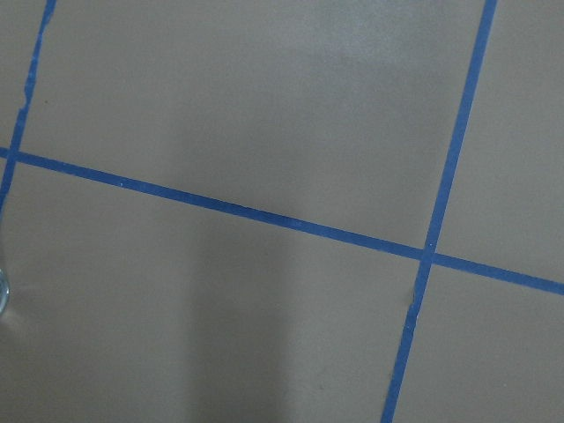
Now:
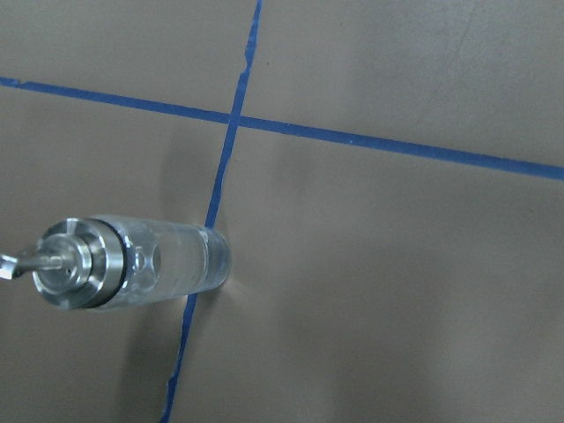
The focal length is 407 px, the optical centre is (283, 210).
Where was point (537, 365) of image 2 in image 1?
[266, 384]
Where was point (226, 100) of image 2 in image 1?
[6, 135]
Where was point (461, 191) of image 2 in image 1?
[213, 235]
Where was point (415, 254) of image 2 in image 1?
[173, 289]
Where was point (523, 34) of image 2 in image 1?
[268, 98]
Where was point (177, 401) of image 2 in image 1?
out of view
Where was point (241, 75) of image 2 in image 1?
[21, 110]
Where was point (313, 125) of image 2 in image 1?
[87, 166]
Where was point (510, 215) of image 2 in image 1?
[251, 257]
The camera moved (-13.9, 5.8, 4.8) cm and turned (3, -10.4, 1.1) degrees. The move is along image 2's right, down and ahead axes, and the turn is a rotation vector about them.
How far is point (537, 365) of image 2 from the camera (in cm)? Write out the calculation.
Same point in image 1: (266, 384)
Lens distortion: small
With the camera's turn undone = (266, 384) rotated by (-3, 10.4, -1.1) degrees = (344, 411)
Parallax in x = 344 - 537 = -193 px
Pixels from centre = 344 - 283 = 61 px
Depth = (focal length * move right - pixels from centre * move ahead) / parallax = (407 * (-13.9) - 61 * 4.8) / (-193) = (-5657.3 - 292.8) / (-193) = -5950.1 / (-193) = 30.8 cm
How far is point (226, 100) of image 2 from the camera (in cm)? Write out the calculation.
Same point in image 1: (6, 135)
Lens distortion: small
With the camera's turn undone = (6, 135) rotated by (-3, 10.4, -1.1) degrees = (104, 167)
Parallax in x = 104 - 226 = -122 px
Pixels from centre = 104 - 283 = -179 px
Depth = (focal length * move right - pixels from centre * move ahead) / parallax = (407 * (-13.9) - (-179) * 4.8) / (-122) = (-5657.3 - (-859.2)) / (-122) = -4798.1 / (-122) = 39.3 cm
